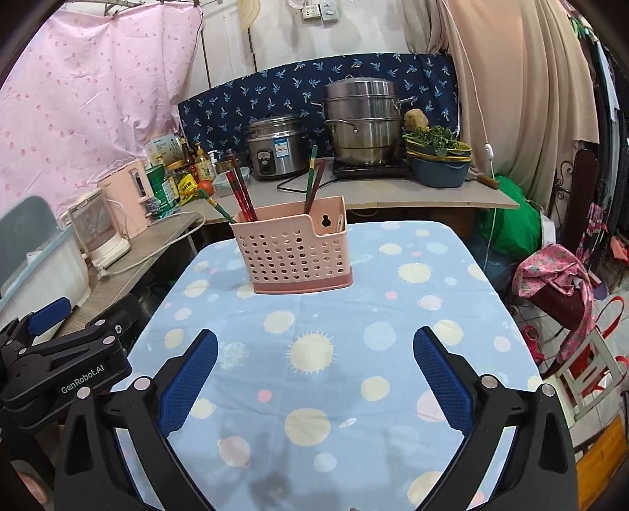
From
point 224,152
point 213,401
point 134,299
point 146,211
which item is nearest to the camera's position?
point 134,299

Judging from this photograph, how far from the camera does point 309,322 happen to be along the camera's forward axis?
14.63 inches

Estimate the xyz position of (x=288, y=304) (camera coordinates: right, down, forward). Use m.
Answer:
(-0.047, 0.070, 0.414)

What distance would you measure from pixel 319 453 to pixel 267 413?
0.274 feet

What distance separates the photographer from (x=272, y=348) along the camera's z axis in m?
0.342

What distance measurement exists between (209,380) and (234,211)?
1.841 ft

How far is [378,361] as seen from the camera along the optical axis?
0.965 feet

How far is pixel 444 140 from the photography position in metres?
0.595

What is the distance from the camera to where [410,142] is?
0.674 m

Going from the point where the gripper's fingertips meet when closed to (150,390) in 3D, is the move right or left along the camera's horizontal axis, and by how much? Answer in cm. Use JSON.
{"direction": "left", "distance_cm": 5.8}

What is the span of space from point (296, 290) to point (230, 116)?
3.592ft

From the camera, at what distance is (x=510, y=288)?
89.4cm

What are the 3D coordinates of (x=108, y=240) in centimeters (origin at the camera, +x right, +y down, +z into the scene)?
(-62.9, -7.1, 53.4)

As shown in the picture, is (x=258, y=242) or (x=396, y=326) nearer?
(x=396, y=326)

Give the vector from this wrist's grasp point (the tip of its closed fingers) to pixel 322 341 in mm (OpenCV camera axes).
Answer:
(9, 75, 210)

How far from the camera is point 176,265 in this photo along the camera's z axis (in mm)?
767

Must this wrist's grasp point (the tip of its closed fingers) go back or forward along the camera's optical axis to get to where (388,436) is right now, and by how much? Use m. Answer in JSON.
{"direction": "forward", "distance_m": 0.082}

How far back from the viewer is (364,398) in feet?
0.842

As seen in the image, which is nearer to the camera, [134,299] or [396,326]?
[134,299]

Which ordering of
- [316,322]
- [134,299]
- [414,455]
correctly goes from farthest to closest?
[316,322] > [414,455] > [134,299]

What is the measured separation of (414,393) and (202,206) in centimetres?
90.2

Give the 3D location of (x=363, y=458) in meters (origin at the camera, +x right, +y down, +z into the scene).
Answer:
(0.050, 0.207, 0.196)

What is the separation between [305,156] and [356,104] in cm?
34.6

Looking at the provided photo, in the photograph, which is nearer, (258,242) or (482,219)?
(258,242)

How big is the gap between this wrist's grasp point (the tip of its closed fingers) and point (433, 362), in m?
0.064

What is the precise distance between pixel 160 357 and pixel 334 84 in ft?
2.963

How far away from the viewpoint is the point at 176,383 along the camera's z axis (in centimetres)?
6.9
